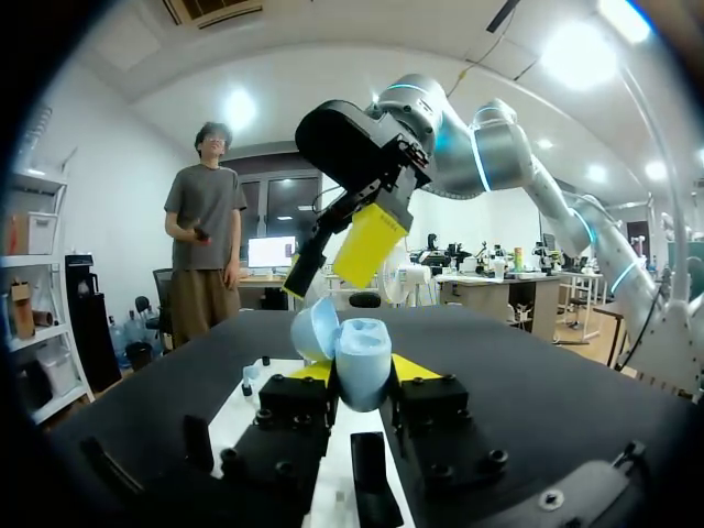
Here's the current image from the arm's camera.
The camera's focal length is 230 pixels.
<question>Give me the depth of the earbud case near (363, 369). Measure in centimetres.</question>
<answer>9.1 centimetres</answer>
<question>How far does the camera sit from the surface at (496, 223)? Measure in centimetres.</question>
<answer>274.3 centimetres</answer>
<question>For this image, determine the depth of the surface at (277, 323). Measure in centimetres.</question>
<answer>52.1 centimetres</answer>
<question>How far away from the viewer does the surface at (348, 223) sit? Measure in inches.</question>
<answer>9.1 inches</answer>
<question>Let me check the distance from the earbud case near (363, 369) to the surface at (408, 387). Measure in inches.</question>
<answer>0.8 inches</answer>
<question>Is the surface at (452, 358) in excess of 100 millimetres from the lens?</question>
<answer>Yes</answer>
